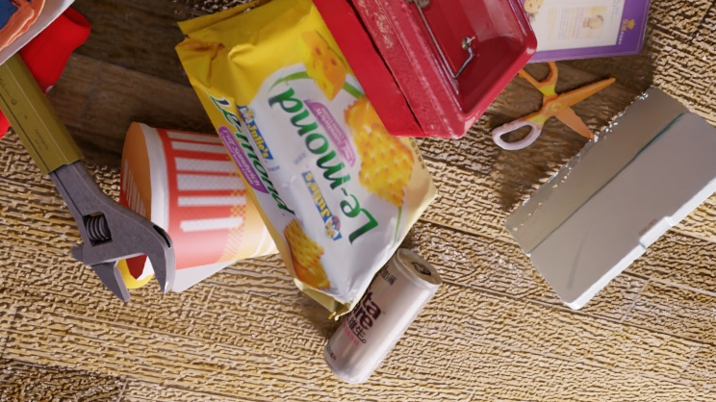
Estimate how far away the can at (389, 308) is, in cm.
86.1
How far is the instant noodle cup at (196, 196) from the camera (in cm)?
72.4
